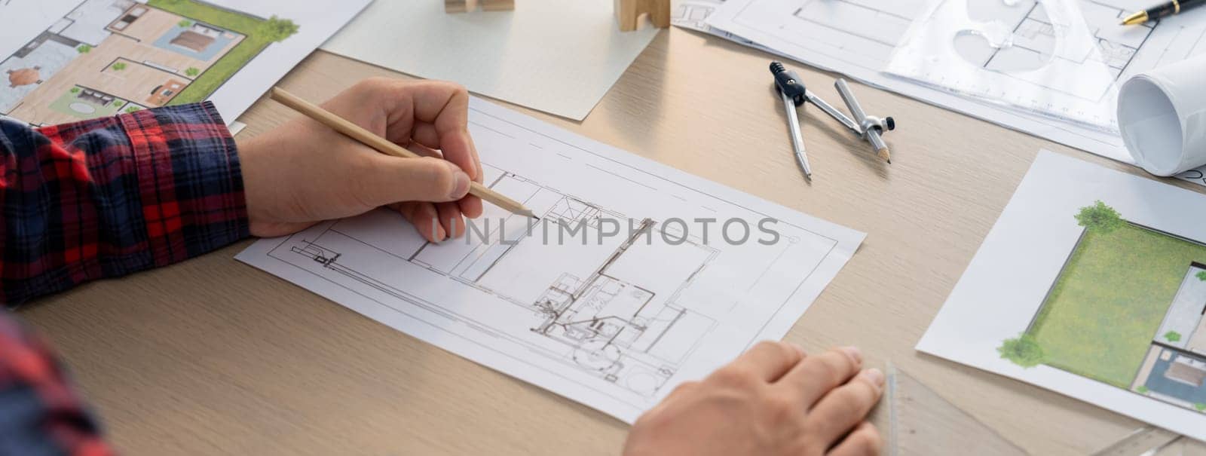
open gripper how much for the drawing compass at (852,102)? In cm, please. 6.3 centimeters
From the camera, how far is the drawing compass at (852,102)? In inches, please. 37.9 inches
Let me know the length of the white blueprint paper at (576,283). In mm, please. 329 millimeters
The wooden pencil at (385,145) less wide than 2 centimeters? yes
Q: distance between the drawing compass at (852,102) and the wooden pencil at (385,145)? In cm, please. 29.1 centimeters
